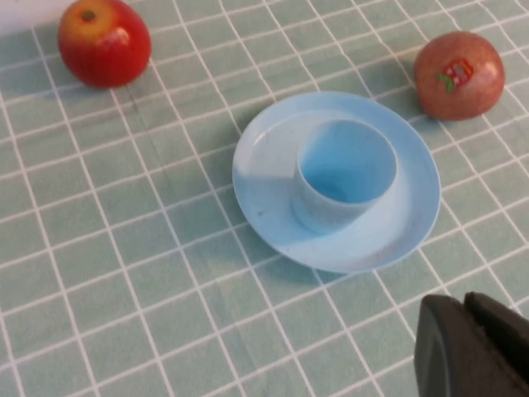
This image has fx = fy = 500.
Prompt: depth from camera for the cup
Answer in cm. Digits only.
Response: 44.7

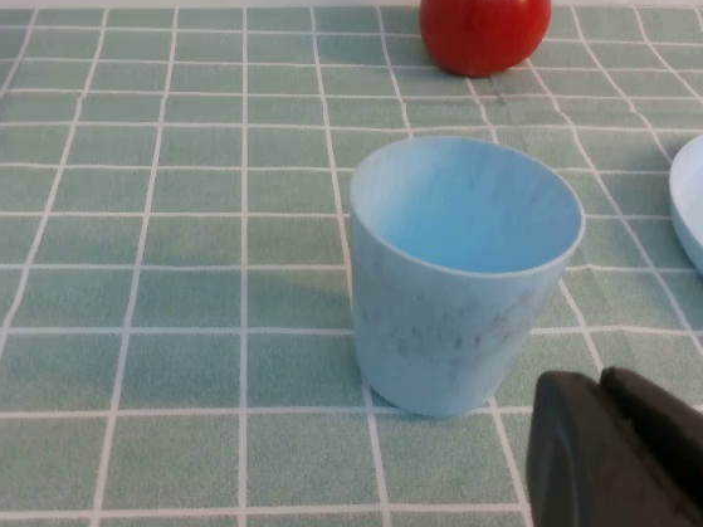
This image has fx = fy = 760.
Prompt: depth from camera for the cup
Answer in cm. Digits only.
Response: 24.1

